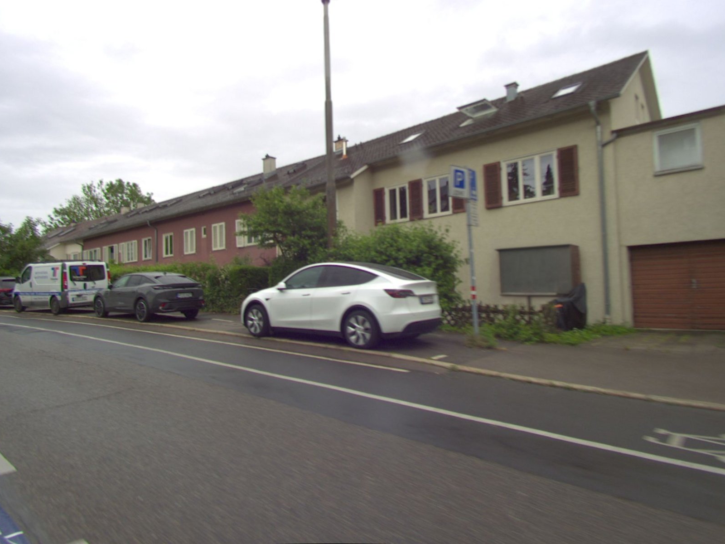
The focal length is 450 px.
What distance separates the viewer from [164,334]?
10.9 m

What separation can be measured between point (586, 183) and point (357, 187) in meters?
7.89

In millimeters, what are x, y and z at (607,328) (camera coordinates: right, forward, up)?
(6041, 11570, -1361)

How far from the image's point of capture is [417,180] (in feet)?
55.6

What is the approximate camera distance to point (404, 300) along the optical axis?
315 inches

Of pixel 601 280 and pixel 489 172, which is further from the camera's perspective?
pixel 489 172

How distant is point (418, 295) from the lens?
8215 millimetres

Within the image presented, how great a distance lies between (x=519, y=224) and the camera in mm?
14601

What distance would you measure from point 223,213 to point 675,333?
824 inches

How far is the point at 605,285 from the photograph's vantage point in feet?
43.0

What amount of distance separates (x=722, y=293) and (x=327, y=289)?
10058 mm

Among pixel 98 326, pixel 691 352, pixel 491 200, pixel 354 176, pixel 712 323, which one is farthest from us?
pixel 354 176

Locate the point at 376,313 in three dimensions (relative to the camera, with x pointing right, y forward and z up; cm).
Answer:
(24, 813, -72)

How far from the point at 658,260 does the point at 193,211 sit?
22641 millimetres

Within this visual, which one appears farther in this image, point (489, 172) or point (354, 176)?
point (354, 176)

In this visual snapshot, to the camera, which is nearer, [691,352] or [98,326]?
[691,352]

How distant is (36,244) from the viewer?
27.8 m

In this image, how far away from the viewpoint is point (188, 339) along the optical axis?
401 inches

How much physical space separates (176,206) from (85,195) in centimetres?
3632

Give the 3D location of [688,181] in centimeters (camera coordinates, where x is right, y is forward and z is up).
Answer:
(822, 1198, 223)

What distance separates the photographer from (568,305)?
451 inches

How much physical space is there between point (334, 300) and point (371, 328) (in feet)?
3.22

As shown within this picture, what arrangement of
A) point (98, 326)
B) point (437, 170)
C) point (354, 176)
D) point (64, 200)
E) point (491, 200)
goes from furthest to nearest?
1. point (64, 200)
2. point (354, 176)
3. point (437, 170)
4. point (491, 200)
5. point (98, 326)
